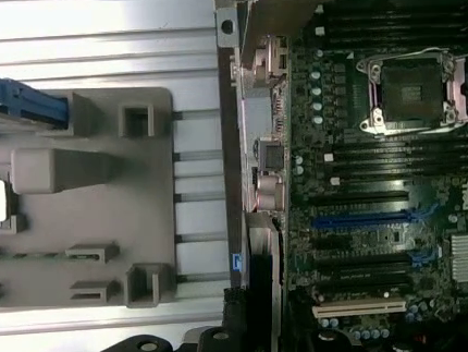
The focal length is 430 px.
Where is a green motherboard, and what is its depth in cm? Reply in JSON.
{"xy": [423, 213], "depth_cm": 40.2}
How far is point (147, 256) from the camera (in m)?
0.415
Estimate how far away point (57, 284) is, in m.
0.411
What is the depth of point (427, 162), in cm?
40.4
